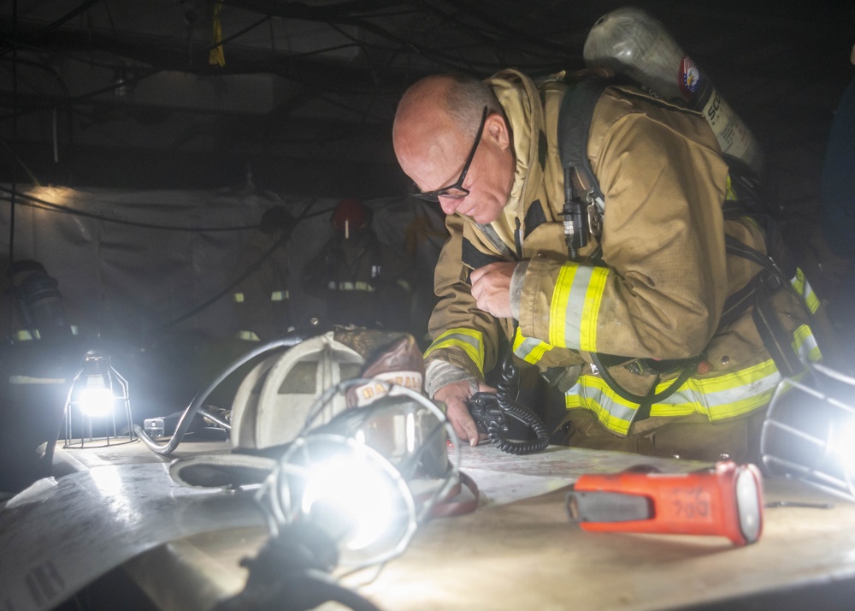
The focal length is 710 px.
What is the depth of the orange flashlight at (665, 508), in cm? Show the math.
Edges: (569, 492), (763, 511)
Real span: about 30.8 cm
Span in the image = sqrt((763 - 569)^2 + (511 - 492)^2) = 195 px
Distance = focal length * real span / span in the image = 710 * 30.8 / 195 = 112.1 cm
